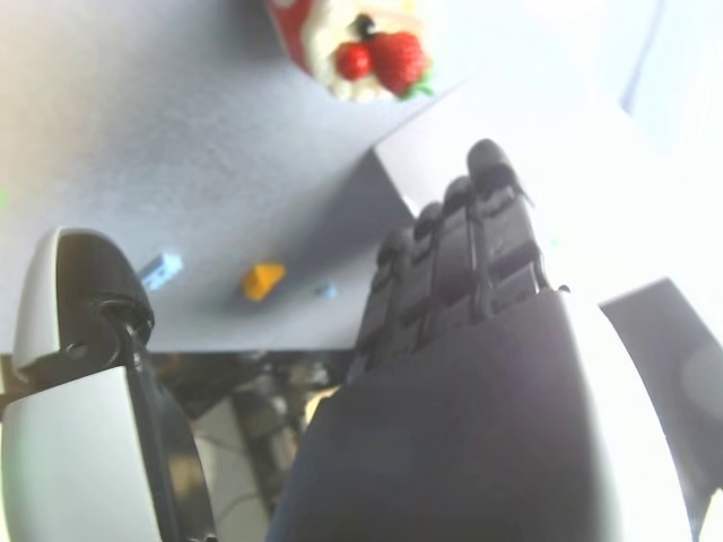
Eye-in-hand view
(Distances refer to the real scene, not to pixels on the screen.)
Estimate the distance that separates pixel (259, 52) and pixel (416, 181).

12.2 centimeters.

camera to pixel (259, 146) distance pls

23.1 centimeters.

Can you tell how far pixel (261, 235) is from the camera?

31.7 centimeters.

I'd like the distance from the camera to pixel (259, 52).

18.0 centimeters.

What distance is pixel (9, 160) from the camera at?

16.9 centimeters.

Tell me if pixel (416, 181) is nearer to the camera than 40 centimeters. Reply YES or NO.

YES.

